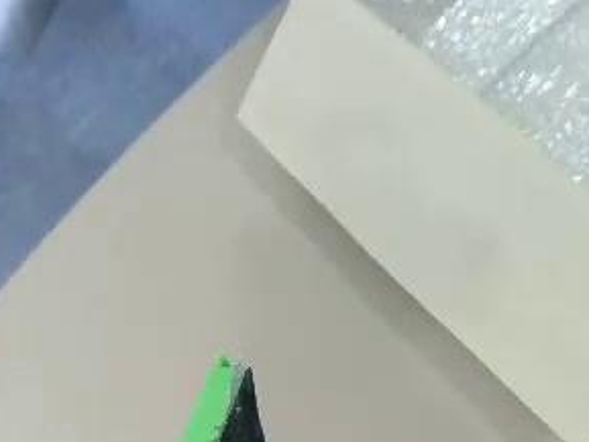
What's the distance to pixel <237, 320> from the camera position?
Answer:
About 0.534 metres.
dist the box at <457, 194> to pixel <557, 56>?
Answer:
About 0.153 metres.
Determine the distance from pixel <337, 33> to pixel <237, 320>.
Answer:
About 0.215 metres.
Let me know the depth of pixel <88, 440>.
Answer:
About 0.547 metres.
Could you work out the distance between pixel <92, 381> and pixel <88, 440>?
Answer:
About 0.046 metres.
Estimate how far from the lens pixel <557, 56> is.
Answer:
About 0.501 metres.
